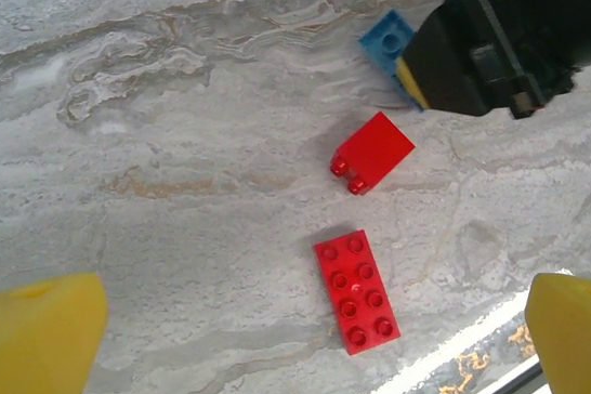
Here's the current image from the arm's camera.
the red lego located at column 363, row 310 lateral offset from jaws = Right: 2.8 centimetres.
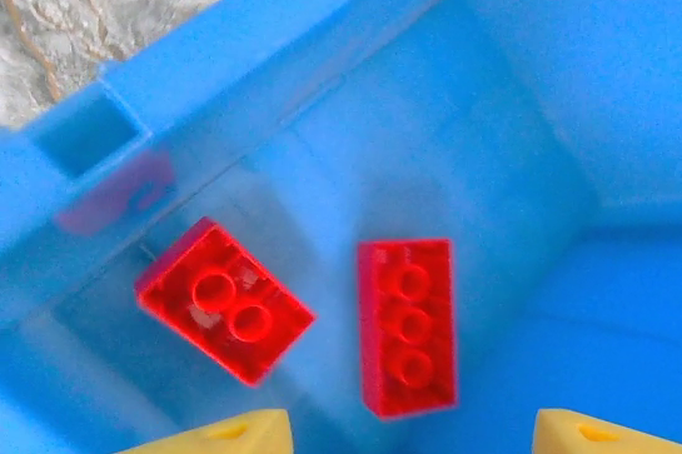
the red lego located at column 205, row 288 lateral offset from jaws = Left: 6.5 centimetres.
